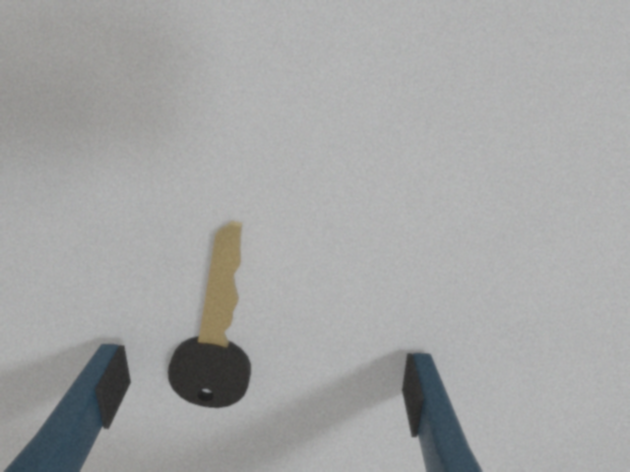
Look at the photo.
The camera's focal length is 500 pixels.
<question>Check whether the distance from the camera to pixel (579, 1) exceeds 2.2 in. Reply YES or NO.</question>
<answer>YES</answer>
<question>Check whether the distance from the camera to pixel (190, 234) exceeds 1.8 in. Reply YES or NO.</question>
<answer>YES</answer>
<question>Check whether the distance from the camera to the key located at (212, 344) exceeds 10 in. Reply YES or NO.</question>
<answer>NO</answer>
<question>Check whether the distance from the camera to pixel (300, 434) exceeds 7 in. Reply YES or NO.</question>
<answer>NO</answer>
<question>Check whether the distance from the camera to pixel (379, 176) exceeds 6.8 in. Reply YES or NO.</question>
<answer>NO</answer>
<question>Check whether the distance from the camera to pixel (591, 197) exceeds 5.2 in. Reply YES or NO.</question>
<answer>NO</answer>
